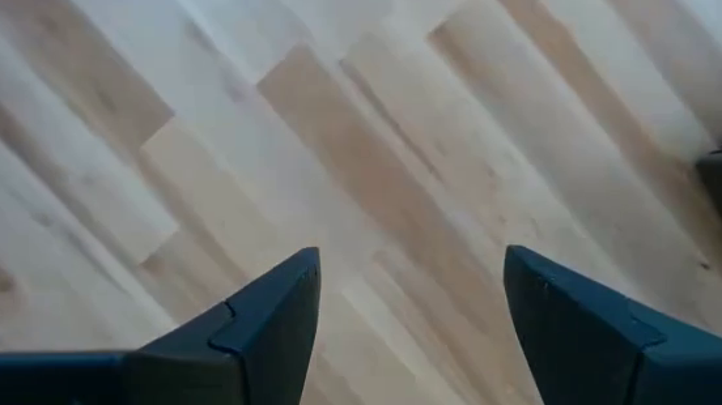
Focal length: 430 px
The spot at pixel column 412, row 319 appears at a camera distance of 10 inches.
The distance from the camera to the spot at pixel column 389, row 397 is 10 inches.
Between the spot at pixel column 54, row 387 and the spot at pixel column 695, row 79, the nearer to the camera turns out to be the spot at pixel column 54, row 387.
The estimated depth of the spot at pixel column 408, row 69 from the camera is 9 inches.
